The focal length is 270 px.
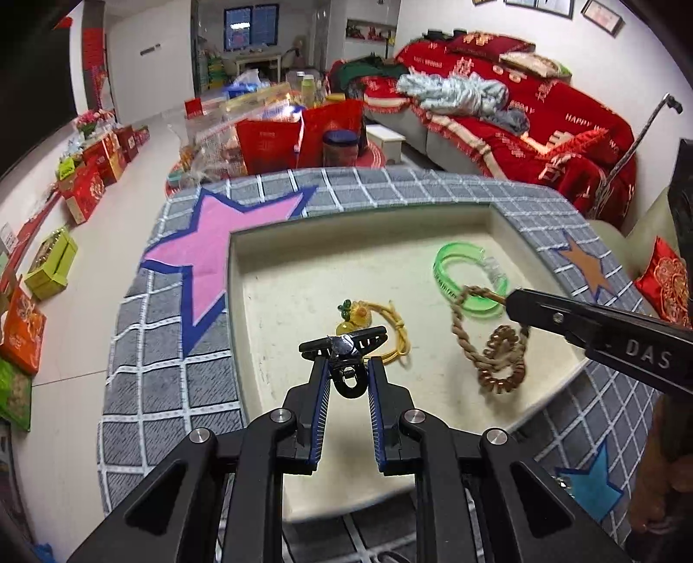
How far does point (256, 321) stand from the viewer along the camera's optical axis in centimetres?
19.4

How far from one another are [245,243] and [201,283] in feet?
0.181

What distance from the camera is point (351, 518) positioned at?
0.118 meters

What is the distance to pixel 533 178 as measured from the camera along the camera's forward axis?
764 mm

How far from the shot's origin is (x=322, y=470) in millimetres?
135

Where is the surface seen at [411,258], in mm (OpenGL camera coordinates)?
(59, 36, -247)

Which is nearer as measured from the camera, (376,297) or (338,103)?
(376,297)

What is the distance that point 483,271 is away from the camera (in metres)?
0.247

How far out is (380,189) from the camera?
0.331 m

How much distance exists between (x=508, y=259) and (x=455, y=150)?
1.164 m

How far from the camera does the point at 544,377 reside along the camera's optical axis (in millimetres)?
179

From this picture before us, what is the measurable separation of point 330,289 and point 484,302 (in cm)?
13.6

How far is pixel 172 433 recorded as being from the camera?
134mm

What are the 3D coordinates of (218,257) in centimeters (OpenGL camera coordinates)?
(-12.5, 3.7, -23.2)

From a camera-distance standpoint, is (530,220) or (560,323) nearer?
(560,323)

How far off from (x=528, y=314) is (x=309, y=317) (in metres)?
0.150

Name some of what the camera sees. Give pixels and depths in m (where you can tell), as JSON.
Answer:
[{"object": "coppery coil hair tie", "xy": [503, 364]}, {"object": "yellow charm bracelet", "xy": [373, 323]}, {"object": "black hair clip", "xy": [344, 342], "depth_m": 0.123}, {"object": "cream tray", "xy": [269, 277], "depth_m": 0.220}]

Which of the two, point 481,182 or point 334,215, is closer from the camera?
point 334,215
